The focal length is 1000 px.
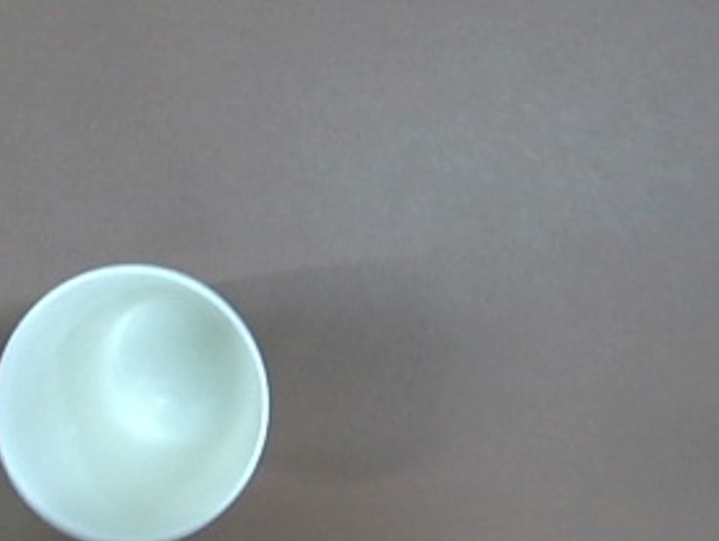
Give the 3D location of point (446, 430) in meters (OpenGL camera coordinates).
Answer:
(0.031, -0.057, -0.358)

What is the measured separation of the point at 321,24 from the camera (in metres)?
0.35

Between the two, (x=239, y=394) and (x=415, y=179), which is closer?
(x=239, y=394)

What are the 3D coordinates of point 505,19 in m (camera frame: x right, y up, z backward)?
(0.052, 0.090, -0.356)

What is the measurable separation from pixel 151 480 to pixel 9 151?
13.3cm

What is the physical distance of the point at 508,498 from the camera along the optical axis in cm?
35.9

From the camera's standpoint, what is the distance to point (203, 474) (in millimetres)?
291

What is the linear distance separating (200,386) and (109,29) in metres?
0.13

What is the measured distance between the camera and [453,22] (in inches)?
13.99

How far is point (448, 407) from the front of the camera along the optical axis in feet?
1.17

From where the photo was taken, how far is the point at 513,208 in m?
0.36

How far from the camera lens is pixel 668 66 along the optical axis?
35.8 cm

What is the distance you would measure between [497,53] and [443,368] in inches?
4.49

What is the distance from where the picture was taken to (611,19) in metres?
0.36

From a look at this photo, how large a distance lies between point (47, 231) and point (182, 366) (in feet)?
0.27

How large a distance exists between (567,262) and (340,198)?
84mm

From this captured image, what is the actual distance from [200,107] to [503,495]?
0.574 feet

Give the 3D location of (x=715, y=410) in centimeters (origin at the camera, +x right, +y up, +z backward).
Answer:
(12.8, -5.0, -36.2)

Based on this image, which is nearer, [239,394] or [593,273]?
[239,394]

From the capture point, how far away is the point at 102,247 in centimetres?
35.3
